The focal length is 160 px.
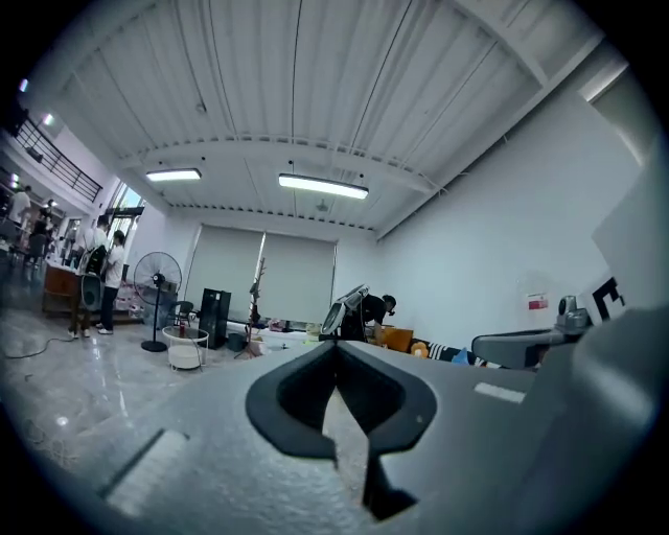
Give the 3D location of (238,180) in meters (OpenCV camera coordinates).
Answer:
(-1.603, -1.473, 2.283)

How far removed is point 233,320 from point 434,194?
177.50 inches

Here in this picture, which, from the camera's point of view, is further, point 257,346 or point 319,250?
point 319,250

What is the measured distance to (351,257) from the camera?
364.4 cm

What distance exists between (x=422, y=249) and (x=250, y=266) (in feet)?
11.238

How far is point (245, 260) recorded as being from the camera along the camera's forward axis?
129.70 inches

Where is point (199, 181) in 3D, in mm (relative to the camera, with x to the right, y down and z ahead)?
(-2461, -1568, 2190)

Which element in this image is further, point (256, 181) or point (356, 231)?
point (356, 231)

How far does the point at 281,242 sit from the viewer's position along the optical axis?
350.8 centimetres

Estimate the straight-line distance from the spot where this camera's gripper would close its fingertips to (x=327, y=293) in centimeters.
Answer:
346.5

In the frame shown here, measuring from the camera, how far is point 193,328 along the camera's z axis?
2551 millimetres

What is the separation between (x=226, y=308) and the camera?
8.478 feet

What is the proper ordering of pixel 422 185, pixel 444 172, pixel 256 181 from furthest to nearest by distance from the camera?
pixel 256 181
pixel 422 185
pixel 444 172

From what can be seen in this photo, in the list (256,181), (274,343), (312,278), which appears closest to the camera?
(256,181)

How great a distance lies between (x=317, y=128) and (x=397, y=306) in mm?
2928

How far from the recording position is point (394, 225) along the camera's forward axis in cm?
299.9

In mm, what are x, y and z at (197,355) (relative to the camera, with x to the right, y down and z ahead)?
(-1694, 1130, 1453)

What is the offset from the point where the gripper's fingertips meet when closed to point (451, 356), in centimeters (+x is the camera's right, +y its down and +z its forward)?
(128.0, 93.8, 122.5)

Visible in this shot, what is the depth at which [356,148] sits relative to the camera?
1668mm

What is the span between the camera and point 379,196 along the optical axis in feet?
8.351

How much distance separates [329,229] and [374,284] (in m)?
1.685

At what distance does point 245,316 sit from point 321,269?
1.998 meters

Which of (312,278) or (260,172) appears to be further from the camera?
(312,278)

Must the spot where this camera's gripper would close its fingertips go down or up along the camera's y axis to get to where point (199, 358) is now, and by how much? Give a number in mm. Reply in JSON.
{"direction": "down", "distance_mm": 1151}

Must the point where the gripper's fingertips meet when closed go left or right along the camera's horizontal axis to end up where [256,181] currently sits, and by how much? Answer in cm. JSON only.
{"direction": "left", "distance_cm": 128.4}

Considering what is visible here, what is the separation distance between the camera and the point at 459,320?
143.1 centimetres

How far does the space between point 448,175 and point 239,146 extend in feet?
8.761
